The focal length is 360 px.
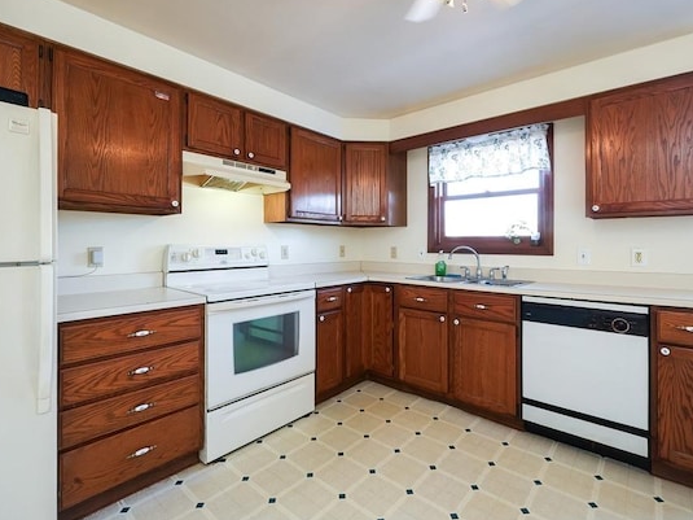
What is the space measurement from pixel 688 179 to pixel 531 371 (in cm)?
140

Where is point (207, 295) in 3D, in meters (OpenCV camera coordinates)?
(-0.77, 0.19, 2.03)

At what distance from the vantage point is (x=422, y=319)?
2.73 meters

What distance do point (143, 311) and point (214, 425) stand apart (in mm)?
759

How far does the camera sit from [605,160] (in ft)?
7.00

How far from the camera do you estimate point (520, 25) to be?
186 cm

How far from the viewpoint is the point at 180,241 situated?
2.47 m

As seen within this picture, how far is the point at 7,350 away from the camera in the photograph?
1313 mm

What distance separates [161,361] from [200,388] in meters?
0.28

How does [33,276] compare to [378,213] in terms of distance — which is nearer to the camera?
[33,276]

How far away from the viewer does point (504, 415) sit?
7.69ft

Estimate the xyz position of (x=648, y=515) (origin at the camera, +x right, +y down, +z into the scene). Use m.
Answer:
(1.36, 1.15, 1.54)

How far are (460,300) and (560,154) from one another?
1.30 m

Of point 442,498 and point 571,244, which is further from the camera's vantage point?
point 571,244

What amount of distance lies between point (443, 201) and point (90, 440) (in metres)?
2.91

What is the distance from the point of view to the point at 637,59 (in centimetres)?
204

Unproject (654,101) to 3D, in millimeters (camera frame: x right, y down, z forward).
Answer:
(1785, -914, 1977)

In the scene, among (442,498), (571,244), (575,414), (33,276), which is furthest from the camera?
(571,244)

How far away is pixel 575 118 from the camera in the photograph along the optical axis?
244cm

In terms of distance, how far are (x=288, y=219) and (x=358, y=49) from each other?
4.14 feet

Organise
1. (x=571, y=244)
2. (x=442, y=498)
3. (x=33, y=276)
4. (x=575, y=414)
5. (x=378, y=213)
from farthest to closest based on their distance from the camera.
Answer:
(x=378, y=213) → (x=571, y=244) → (x=575, y=414) → (x=442, y=498) → (x=33, y=276)

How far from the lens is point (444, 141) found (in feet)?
9.65

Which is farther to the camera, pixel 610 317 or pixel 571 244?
pixel 571 244
